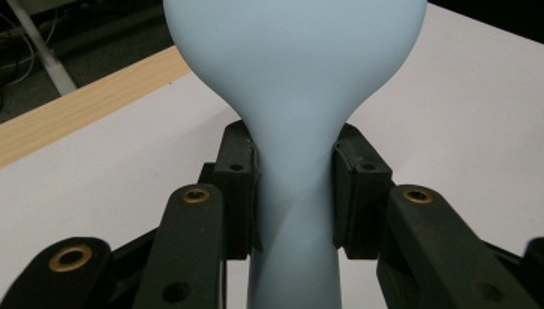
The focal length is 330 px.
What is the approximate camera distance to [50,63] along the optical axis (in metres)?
1.42

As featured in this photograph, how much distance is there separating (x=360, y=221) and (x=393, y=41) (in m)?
0.05

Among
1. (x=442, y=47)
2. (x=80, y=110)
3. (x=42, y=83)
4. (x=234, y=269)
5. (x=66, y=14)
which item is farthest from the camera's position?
(x=66, y=14)

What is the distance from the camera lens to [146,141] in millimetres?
329

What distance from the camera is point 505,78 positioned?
1.264 ft

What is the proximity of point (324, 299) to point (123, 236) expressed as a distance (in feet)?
0.72

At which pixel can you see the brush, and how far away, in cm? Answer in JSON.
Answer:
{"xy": [297, 65], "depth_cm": 8.4}

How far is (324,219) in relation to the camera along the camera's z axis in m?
0.09

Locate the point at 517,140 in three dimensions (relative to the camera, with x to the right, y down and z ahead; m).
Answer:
(0.245, -0.014, 0.324)

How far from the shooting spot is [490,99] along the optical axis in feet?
1.19

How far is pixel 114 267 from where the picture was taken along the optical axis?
6.3cm

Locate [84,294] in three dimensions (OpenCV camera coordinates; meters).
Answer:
(-0.030, 0.022, 0.051)

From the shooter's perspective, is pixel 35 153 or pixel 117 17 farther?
pixel 117 17

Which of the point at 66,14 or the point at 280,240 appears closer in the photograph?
the point at 280,240

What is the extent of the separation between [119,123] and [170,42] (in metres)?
1.42

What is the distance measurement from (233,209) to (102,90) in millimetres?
404

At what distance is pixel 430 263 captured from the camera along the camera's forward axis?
0.06 m

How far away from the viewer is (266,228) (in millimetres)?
94
